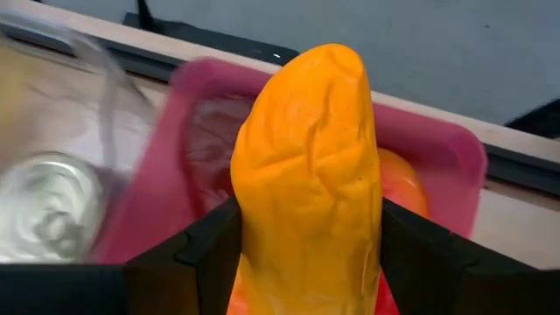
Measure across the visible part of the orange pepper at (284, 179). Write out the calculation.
Real size ≈ 4.8 cm
Edges: (231, 178), (380, 181)
Size in pixels = √((380 - 231)² + (181 - 178)²) = 149 px
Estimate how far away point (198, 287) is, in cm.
6.2
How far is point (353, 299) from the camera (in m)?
0.089
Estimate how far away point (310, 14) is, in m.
1.246
